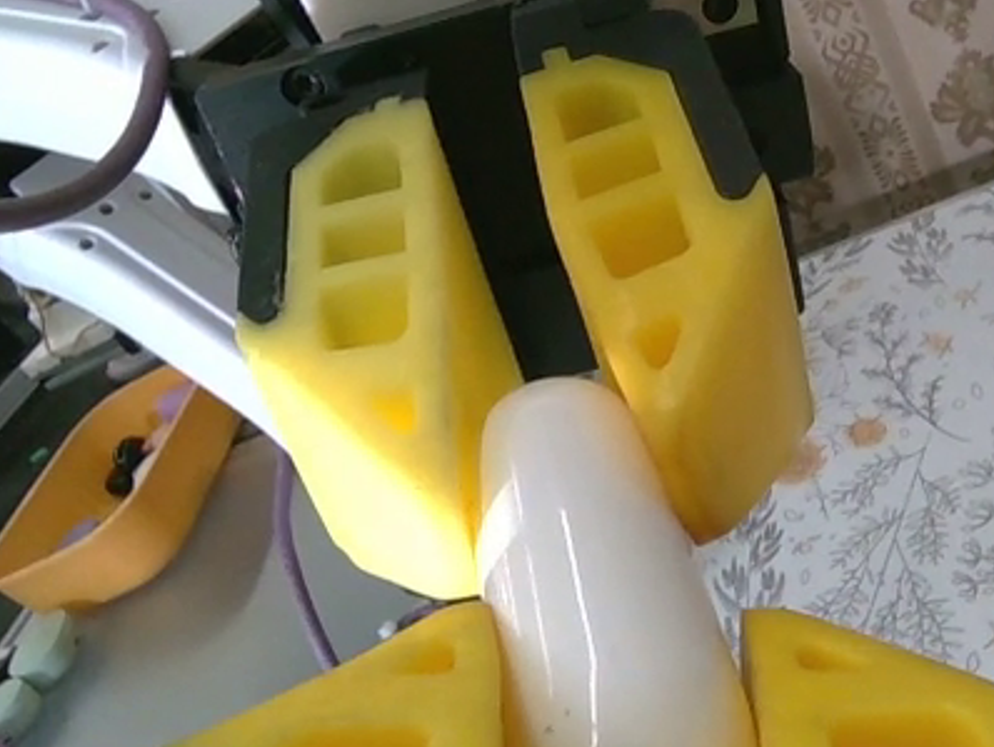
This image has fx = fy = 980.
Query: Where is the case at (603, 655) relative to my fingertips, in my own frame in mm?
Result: 3 mm left, 13 mm up, 12 mm back
